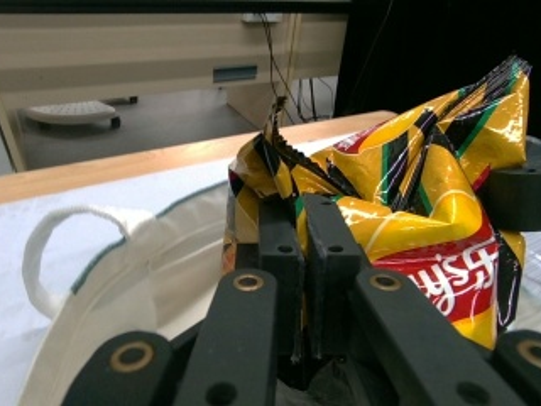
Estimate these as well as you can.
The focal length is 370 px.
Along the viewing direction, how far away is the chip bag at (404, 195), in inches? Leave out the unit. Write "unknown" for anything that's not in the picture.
5.0
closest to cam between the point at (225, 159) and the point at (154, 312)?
point at (154, 312)
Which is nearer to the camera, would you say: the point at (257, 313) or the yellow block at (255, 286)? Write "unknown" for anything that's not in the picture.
unknown
